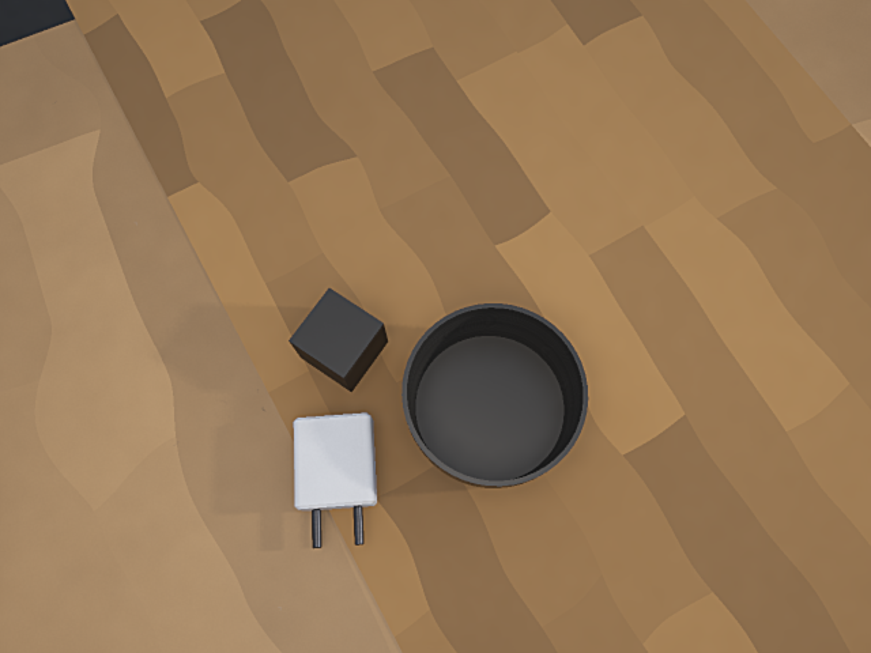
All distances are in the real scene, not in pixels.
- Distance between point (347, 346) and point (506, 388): 8.1 centimeters
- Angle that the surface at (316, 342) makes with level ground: 0°
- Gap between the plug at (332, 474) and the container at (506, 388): 1.7 centimeters
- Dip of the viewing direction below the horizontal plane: 73°
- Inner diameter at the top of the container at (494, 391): 7.7 centimeters
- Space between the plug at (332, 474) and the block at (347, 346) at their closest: 1.4 centimeters
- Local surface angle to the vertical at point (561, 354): 3°
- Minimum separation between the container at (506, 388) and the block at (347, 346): 1.9 centimeters
